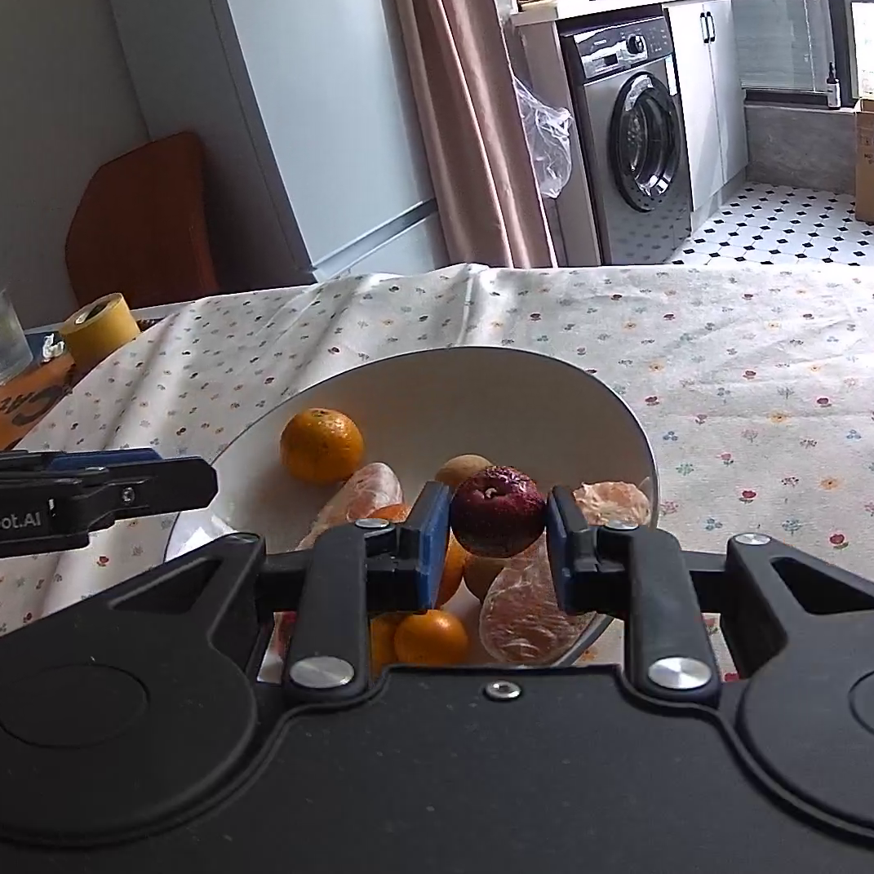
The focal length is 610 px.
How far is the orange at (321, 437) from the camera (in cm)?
29.7
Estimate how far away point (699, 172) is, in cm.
214.0
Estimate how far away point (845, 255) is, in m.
1.83
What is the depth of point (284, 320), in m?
0.49
